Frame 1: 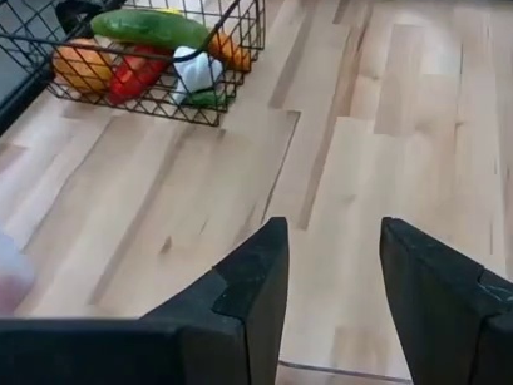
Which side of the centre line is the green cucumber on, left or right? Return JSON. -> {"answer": "left"}
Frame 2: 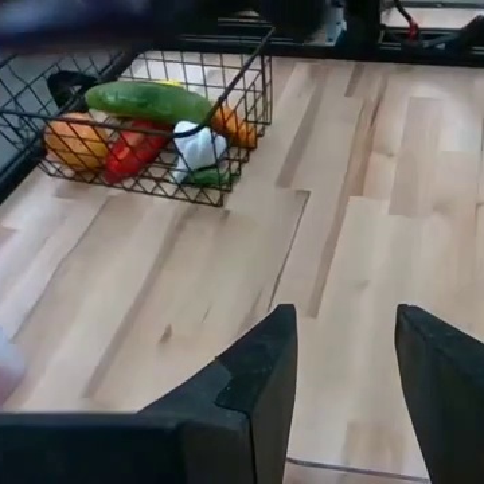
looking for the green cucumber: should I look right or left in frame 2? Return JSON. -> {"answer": "left"}
